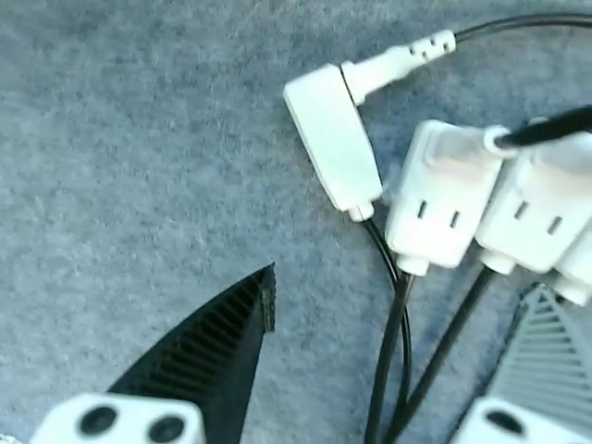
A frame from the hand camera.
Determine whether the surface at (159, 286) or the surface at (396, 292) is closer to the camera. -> the surface at (396, 292)
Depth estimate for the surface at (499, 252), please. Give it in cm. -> 16.1 cm
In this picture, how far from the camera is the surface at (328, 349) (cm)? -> 20.5 cm
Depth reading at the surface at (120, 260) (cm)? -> 21.5 cm
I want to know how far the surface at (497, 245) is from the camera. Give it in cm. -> 15.9 cm
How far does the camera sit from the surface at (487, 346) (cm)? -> 19.0 cm
